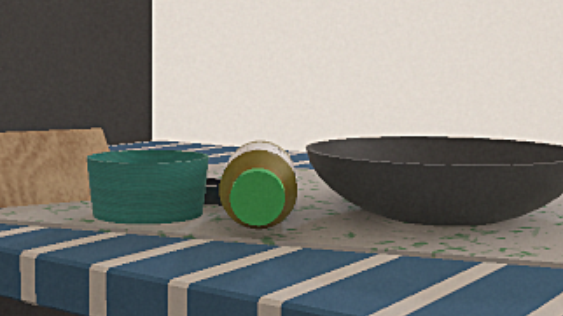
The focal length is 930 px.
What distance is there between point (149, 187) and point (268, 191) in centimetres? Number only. 8
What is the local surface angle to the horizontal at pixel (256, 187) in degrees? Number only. 90
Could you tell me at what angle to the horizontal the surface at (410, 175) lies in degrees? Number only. 68
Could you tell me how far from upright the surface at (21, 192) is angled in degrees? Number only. 45
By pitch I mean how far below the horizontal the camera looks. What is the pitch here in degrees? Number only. 7
